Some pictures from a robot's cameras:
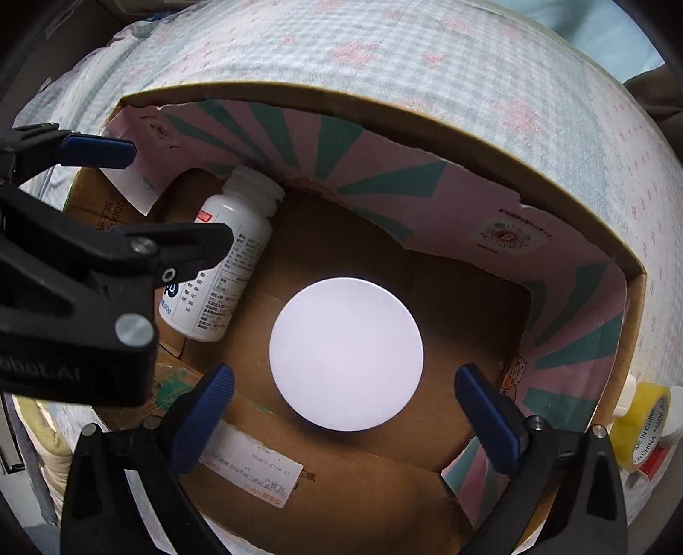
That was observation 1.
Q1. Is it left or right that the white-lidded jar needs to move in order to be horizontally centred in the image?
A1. right

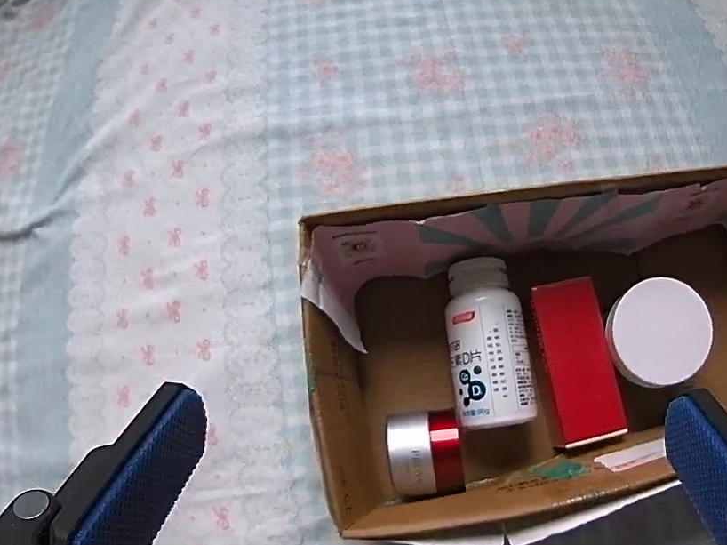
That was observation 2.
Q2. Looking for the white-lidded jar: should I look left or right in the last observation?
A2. right

